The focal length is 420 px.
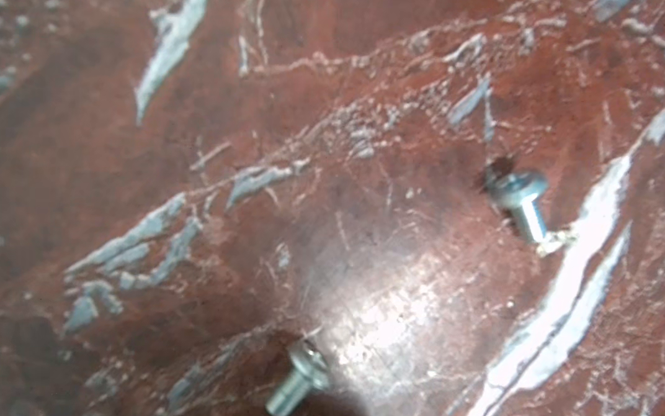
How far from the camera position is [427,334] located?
0.338 feet

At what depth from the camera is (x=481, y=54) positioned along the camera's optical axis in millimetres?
101

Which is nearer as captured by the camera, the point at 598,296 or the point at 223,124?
the point at 223,124

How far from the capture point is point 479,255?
0.10 m

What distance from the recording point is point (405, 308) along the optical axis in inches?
3.97

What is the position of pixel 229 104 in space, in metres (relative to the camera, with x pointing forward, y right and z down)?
(0.087, -0.022, -0.020)

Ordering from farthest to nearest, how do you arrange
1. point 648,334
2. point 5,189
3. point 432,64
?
1. point 648,334
2. point 432,64
3. point 5,189

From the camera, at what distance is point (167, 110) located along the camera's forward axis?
8.4cm

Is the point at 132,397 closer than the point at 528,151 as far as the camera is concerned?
Yes

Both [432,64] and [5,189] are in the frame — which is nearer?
[5,189]

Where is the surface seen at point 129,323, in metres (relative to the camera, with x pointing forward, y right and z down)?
(0.084, -0.044, 0.023)

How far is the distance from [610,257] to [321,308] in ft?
0.25

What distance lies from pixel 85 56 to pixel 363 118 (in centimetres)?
5.8

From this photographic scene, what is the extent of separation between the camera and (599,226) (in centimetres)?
11.3

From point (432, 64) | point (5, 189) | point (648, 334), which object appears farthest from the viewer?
point (648, 334)

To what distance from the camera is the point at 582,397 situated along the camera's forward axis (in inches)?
4.58

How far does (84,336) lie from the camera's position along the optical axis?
8.2cm

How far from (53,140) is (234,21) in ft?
0.14

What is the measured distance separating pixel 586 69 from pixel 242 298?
0.314ft

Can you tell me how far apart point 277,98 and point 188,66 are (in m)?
0.02

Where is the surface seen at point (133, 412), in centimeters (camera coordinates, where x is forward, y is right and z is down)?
(8.6, -4.4, 4.3)

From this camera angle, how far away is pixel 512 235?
0.11 meters

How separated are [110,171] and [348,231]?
0.05 metres
